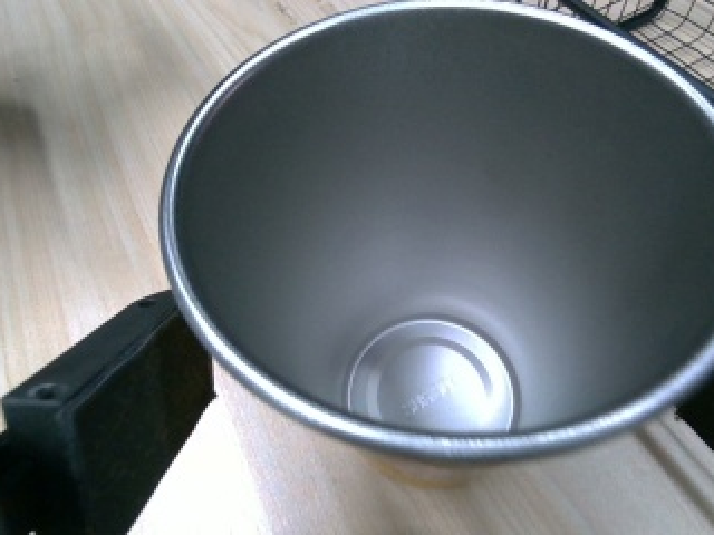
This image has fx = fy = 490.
further back: the spot at pixel (186, 409) or the spot at pixel (360, 478) - the spot at pixel (360, 478)
the spot at pixel (445, 43) depth estimate - 0.097 metres
true distance the spot at pixel (117, 449) to the spot at pixel (391, 253) - 0.081 metres
the spot at pixel (117, 449) z-depth - 0.065 metres
the spot at pixel (311, 241) camera distance - 0.103 metres
dist the spot at pixel (445, 43) to the spot at pixel (329, 79) - 0.025 metres
